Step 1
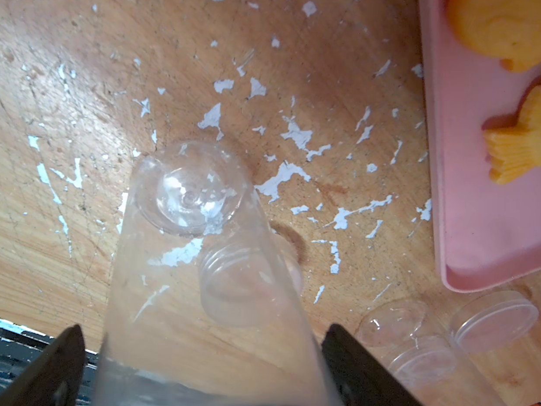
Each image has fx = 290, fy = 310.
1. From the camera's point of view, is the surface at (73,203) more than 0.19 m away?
Nope
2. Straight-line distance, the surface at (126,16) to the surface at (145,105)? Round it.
Around 0.03 m.
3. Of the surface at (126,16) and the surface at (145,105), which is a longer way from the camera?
The surface at (145,105) lies farther out.
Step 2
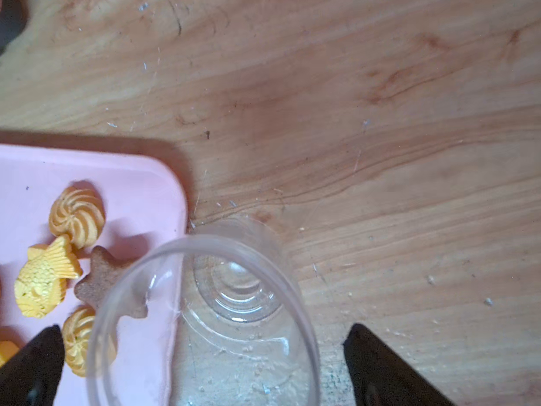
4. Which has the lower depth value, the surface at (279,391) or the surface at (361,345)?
The nearer one is the surface at (361,345).
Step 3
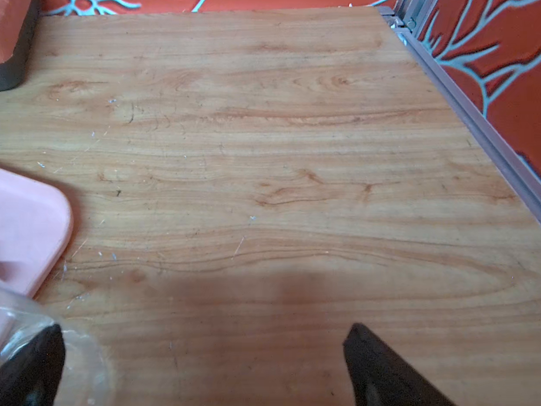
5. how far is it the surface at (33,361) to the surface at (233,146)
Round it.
~0.19 m
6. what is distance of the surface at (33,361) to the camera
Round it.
Its depth is about 0.07 m.
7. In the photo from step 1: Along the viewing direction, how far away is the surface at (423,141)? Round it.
0.18 m.
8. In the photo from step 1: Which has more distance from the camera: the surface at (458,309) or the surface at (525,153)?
The surface at (458,309) is farther.
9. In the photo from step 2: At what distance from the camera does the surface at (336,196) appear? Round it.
Looks like 0.19 m.
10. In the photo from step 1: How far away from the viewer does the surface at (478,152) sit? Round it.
It's about 0.19 m away.
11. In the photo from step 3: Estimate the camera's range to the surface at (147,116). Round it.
Estimated at 0.24 m.
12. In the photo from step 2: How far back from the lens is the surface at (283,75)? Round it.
The surface at (283,75) sits about 0.19 m away.
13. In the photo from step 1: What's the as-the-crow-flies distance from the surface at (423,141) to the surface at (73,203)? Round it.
I'd say 0.19 m.
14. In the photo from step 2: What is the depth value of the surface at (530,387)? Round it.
The depth is 0.19 m.
